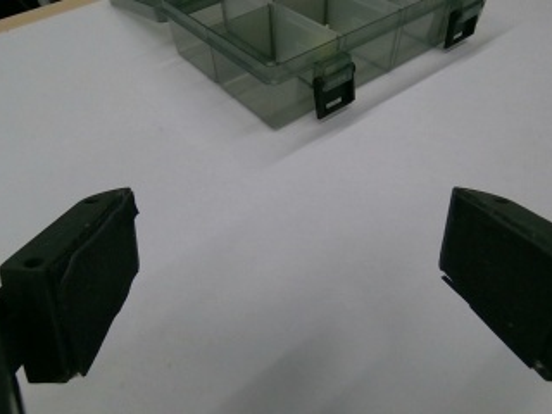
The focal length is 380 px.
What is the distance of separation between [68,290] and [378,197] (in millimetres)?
145

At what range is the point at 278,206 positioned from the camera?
180mm

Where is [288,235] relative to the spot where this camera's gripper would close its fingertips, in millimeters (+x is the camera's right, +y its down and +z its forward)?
(-1, 11, 57)

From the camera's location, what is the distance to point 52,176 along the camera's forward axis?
0.200 metres

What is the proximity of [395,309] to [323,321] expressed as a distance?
1.12 inches

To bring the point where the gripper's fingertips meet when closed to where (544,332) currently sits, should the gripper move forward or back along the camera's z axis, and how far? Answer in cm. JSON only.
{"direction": "back", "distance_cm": 4.0}

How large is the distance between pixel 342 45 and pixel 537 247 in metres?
0.163

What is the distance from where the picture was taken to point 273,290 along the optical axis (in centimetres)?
15.2

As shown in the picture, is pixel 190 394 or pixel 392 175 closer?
pixel 190 394

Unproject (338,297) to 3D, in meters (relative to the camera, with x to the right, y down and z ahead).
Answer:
(0.025, 0.036, 0.149)

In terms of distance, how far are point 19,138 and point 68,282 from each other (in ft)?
0.666

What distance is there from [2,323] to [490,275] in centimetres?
9.8

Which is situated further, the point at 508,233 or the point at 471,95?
the point at 471,95

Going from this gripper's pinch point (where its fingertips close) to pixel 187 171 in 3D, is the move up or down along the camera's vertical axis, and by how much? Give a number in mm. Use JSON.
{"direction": "up", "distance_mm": 21}

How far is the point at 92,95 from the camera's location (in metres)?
0.251

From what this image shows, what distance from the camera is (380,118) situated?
0.220m

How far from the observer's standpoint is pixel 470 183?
18.5cm

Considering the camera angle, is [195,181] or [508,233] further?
[195,181]

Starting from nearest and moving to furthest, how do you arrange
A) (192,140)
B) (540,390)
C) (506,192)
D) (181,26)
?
(540,390) → (506,192) → (192,140) → (181,26)

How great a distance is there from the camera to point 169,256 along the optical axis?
16.4 centimetres

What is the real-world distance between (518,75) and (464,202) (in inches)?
8.06

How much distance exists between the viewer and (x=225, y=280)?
6.13 inches

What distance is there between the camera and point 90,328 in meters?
0.075

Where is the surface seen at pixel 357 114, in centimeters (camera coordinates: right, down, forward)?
(4.8, -5.5, 22.3)

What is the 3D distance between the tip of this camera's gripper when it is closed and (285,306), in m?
0.051

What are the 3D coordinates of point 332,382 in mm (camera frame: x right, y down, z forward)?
(19, 60, 129)

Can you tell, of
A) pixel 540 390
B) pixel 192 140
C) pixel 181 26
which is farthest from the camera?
pixel 181 26
